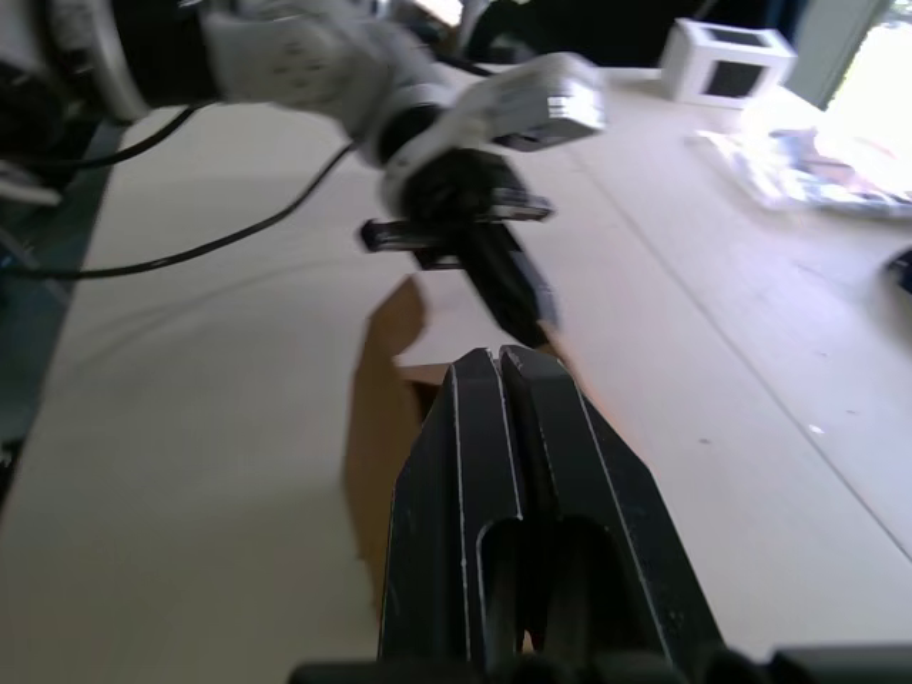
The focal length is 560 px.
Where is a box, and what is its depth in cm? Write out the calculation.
Location: (717, 64)
Edge pixels: (662, 58), (788, 74)
Span in pixels = √((788 - 662)² + (74 - 58)²) = 127 px
Actual span ≈ 13.8 cm
Distance from the camera = focal length × actual span / span in pixels = 560 × 13.8 / 127 = 60.9 cm
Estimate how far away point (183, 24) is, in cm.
23.4
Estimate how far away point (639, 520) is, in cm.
6.0
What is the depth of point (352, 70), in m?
0.261
